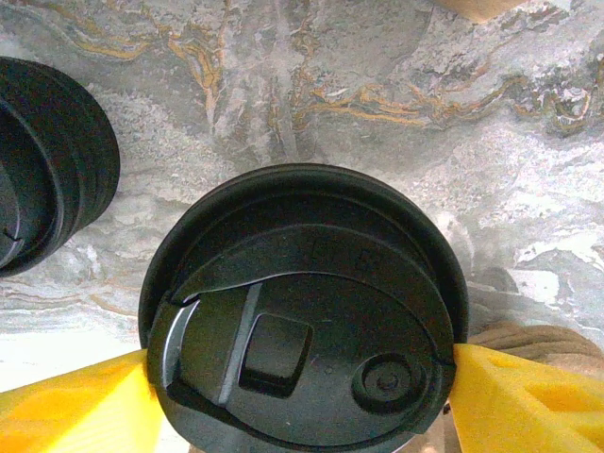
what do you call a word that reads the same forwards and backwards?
a palindrome
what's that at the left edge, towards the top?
a round black ridged object
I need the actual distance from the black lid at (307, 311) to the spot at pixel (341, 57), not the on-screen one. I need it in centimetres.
14
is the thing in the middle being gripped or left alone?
it's being gripped between the two fingers.
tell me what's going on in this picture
two yellow gripper fingers are holding a black lid-like piece over a grey, marble-patterned surface, with another round black object off to the left.
